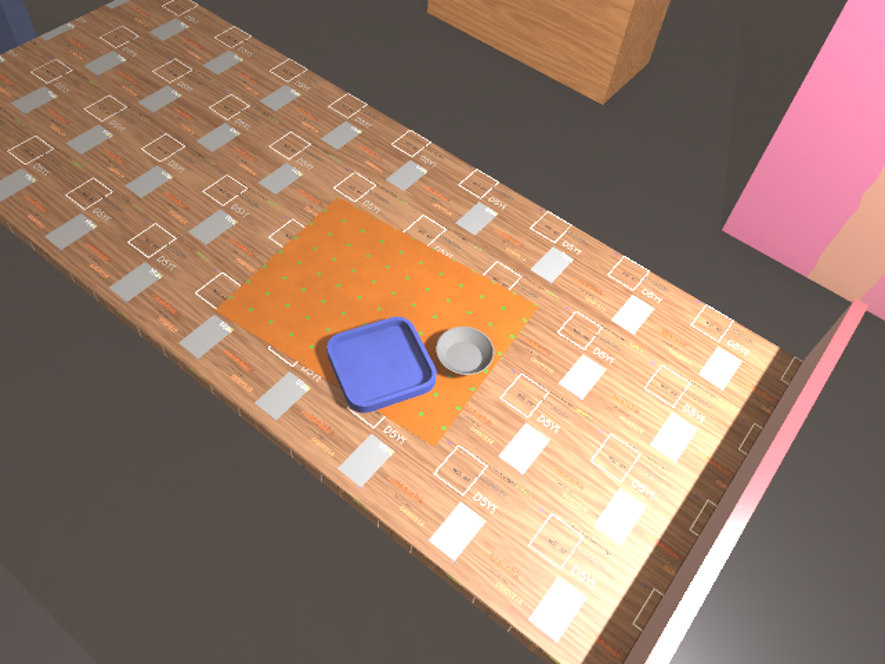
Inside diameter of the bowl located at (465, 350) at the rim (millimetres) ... 85
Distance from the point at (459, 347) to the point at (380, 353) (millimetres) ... 123
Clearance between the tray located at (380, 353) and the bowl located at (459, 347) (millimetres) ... 11
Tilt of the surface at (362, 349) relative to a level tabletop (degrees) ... 0
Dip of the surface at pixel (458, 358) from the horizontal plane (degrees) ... 1
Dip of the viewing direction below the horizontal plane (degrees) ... 54
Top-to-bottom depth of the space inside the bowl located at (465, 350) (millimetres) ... 18
